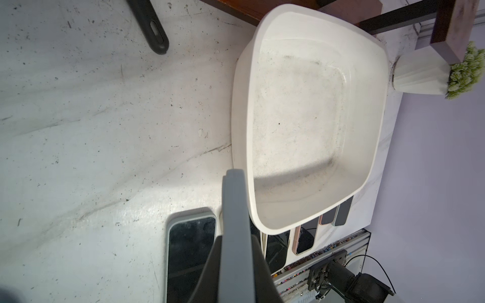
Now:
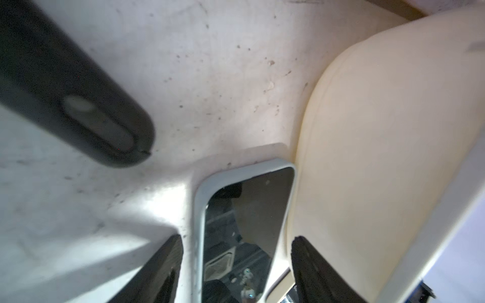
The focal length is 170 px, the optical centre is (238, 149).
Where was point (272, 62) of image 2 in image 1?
[217, 41]
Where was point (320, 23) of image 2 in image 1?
[240, 33]
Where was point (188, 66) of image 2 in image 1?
[184, 31]
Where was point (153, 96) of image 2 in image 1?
[171, 36]
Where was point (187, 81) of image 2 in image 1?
[183, 36]
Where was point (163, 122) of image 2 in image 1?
[173, 47]
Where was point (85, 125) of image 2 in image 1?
[154, 31]
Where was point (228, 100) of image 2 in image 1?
[198, 48]
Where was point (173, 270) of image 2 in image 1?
on the gripper
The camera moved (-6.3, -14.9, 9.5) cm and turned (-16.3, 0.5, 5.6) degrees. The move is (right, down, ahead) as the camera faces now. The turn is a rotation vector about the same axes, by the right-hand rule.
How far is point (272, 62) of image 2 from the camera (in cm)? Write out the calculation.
Same point in image 1: (217, 41)
Lens distortion: small, but non-square pixels can throw off triangulation
Estimated depth ≈ 8.6 cm
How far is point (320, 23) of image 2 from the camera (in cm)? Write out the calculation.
Same point in image 1: (240, 33)
Lens distortion: small, but non-square pixels can throw off triangulation
Estimated depth ≈ 9.4 cm
